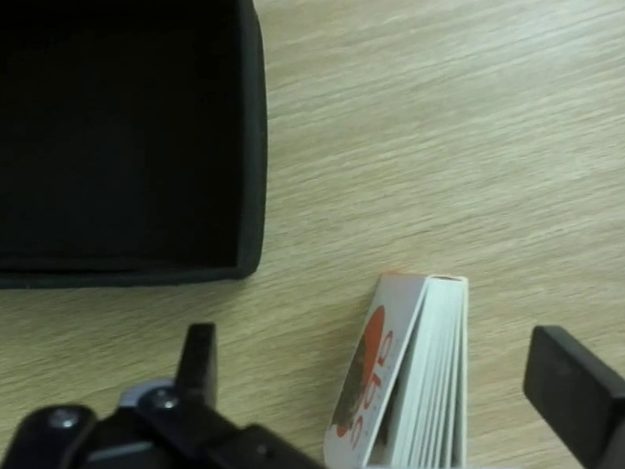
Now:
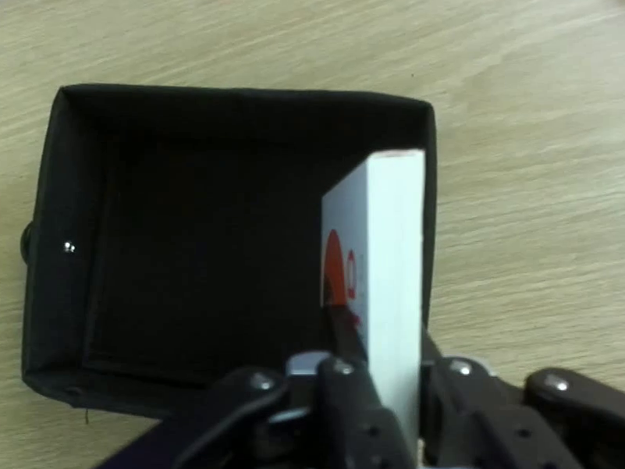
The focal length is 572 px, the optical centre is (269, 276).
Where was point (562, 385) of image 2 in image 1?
on the gripper
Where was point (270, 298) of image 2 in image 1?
[126, 189]
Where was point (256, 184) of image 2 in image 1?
[101, 71]
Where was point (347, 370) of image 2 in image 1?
on the gripper
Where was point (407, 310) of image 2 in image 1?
moved
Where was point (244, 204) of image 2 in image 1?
[91, 92]
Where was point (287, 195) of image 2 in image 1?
[135, 81]
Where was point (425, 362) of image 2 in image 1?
on the gripper
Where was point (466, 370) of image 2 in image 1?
on the gripper
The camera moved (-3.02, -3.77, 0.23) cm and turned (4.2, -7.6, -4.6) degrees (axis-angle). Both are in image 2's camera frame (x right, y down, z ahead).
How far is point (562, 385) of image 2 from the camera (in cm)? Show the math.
Match in image 1: it moves with the camera, so can't triangulate
Estimated depth ~ 11.9 cm
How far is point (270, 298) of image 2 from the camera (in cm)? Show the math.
Match in image 1: (126, 189)
Lens distortion: small
Without the rotation = (126, 189) rotated by (-4.2, 7.6, 4.6) degrees = (211, 225)
Disparity in y = 225 - 298 = -73 px
Pixels from centre = 225 - 276 = -51 px
Depth = (focal length * move down - pixels from centre * move ahead) / disparity = (572 * (-3.77) - (-51) * 0.23) / (-73) = (-2156.44 - (-11.73)) / (-73) = -2144.71 / (-73) = 29.4 cm
